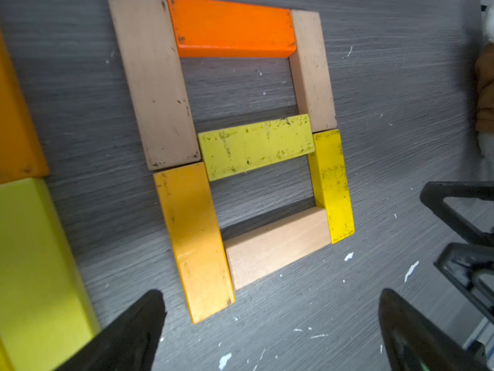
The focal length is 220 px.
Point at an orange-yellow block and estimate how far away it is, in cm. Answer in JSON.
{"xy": [221, 29], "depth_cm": 14.4}
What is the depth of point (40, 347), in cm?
10.3
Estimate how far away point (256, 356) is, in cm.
17.3
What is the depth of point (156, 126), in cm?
12.5
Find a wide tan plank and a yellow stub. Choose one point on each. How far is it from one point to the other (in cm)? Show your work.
Wide tan plank: pixel (143, 28), depth ≈ 12.2 cm
Yellow stub: pixel (243, 148), depth ≈ 15.2 cm
Difference across the image ≈ 7.8 cm
Depth difference = 15.2 - 12.2 = 3.0 cm
Total distance = sqrt(difference across the image^2 + depth difference^2) = sqrt(7.8^2 + 3.0^2) = 8.4 cm
